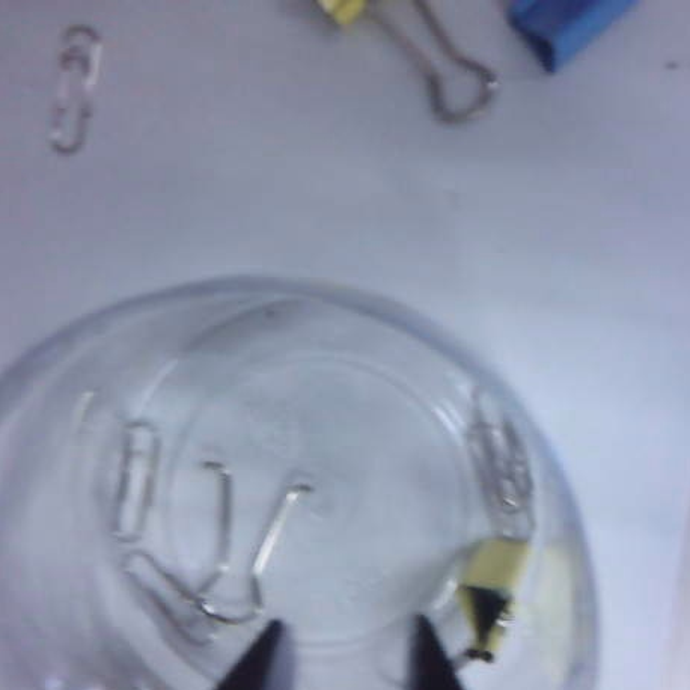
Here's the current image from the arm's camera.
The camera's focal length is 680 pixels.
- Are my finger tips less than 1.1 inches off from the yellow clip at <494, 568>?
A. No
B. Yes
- A
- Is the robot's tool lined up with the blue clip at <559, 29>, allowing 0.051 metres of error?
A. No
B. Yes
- A
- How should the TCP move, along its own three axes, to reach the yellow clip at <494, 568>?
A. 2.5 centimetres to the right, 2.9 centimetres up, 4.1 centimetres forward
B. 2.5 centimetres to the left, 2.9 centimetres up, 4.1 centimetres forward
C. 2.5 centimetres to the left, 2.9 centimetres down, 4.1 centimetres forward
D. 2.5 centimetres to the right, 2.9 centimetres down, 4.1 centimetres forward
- D
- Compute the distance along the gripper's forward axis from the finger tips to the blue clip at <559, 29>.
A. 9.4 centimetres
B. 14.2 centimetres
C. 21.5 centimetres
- A
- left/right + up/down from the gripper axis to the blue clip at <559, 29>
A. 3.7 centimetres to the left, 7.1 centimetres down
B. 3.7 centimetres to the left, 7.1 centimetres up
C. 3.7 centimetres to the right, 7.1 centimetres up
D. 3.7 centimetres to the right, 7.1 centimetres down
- C
